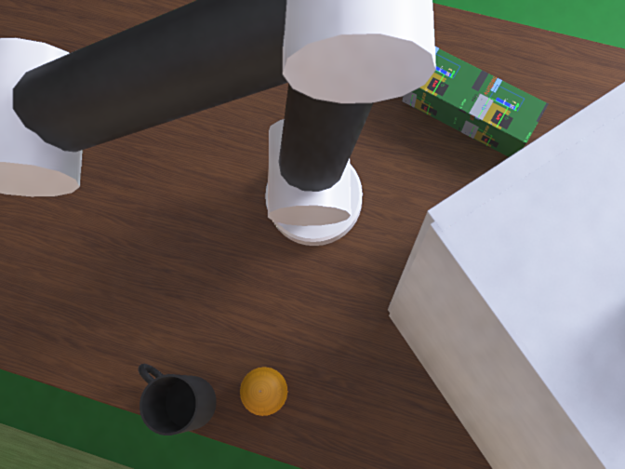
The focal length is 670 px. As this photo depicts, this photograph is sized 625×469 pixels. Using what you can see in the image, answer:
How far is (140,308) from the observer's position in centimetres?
99.6

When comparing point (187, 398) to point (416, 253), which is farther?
point (187, 398)

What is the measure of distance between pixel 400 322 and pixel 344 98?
44.2cm

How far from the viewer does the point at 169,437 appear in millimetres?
1617

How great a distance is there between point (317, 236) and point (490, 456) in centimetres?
37.3

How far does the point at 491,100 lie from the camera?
3.141 feet

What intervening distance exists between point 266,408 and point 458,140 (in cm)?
48.6

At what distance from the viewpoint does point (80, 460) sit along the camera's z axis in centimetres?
152.5

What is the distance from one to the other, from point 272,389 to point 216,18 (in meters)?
0.547

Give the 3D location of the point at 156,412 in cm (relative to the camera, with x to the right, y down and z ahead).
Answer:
(-21.0, 24.0, 90.8)

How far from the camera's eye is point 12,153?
23.00 inches

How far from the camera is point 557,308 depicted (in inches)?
16.24

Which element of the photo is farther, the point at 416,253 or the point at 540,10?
the point at 540,10

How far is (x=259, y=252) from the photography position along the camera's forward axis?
1003mm

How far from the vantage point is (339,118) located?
0.604 meters

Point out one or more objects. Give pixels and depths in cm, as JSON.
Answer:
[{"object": "box", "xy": [478, 104], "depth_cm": 95.7}, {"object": "mug", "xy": [175, 401], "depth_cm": 95.9}]

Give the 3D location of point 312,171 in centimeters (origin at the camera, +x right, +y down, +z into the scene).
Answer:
(0.0, -7.0, 75.4)

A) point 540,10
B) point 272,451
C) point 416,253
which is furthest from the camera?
point 540,10
